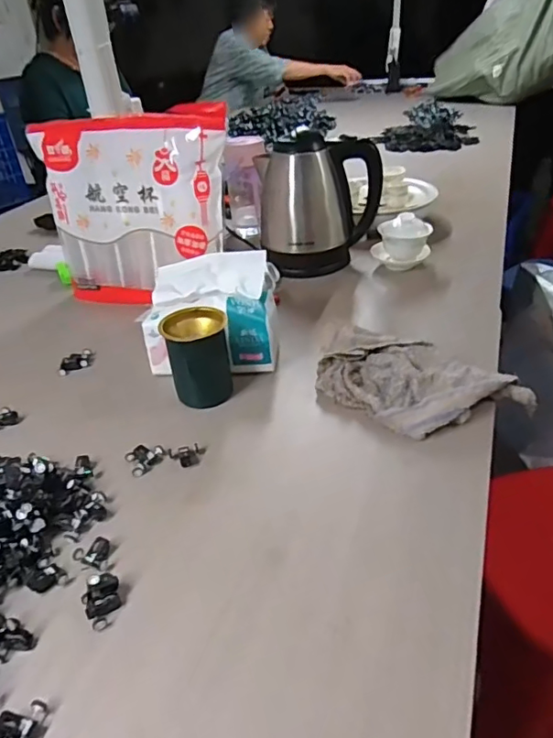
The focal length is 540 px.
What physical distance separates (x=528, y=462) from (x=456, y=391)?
0.563 meters

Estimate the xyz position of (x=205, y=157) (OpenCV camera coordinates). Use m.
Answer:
(-0.101, -0.301, 0.763)

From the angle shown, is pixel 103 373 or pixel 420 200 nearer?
pixel 103 373

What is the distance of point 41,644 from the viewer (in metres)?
0.414

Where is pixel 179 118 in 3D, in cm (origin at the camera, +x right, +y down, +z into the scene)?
(-13.5, -35.0, 75.1)

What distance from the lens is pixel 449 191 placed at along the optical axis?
52.92 inches

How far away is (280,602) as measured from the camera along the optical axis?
0.427 m

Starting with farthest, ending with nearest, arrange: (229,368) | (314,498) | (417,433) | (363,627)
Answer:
(229,368), (417,433), (314,498), (363,627)

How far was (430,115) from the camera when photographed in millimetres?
1933

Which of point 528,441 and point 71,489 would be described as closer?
point 71,489

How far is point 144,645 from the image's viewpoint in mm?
404

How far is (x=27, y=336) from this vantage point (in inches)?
32.39

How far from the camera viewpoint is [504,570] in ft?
2.364

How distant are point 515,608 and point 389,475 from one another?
32.7 centimetres

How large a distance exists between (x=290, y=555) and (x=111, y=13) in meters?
1.705

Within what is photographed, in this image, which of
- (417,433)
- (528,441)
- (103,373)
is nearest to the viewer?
(417,433)

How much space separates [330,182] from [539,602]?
69.0cm

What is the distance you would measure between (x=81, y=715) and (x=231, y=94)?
8.808ft

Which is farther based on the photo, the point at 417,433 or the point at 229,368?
the point at 229,368

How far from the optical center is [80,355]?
740mm

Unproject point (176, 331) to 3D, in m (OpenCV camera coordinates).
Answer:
(-0.119, -0.045, 0.637)

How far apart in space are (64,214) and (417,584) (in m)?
0.729

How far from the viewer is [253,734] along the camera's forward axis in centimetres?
35.3
